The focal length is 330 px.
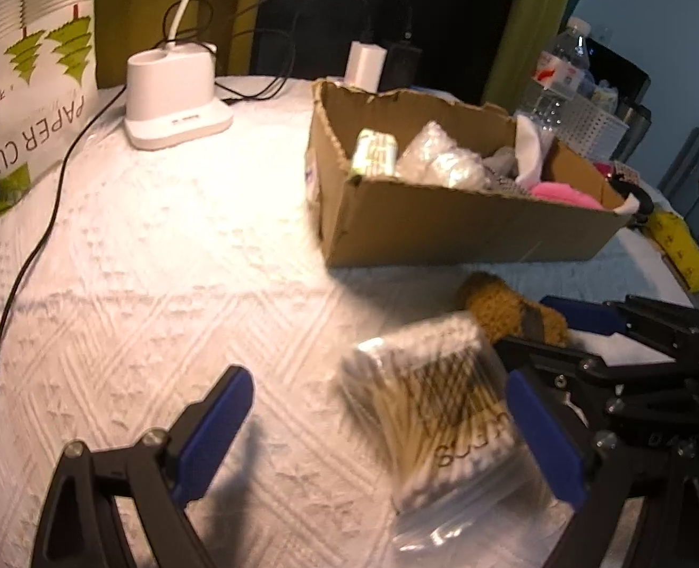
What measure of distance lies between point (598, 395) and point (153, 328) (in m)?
0.192

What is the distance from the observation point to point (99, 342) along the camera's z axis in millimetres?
123

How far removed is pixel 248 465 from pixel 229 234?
0.421 feet

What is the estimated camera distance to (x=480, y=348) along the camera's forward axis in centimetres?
12.4

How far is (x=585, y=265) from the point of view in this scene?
244 mm

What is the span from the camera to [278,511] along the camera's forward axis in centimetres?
10.1

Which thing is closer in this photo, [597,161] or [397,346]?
[397,346]

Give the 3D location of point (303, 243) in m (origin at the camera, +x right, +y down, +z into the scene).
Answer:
(-0.028, -0.024, 0.192)

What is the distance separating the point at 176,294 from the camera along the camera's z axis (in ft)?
0.495

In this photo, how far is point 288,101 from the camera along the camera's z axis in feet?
1.075

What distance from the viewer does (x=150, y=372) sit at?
123 mm

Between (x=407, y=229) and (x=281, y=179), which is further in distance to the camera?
(x=281, y=179)

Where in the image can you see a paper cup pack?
(24, 71)

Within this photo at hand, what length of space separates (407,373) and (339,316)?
0.059m

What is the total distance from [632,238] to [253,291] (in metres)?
0.462

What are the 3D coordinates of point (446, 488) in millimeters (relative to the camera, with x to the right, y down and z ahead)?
(33, 73, 96)

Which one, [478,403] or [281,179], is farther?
[281,179]

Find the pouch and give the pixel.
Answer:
[512, 313]

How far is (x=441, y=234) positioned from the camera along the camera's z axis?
0.561 ft
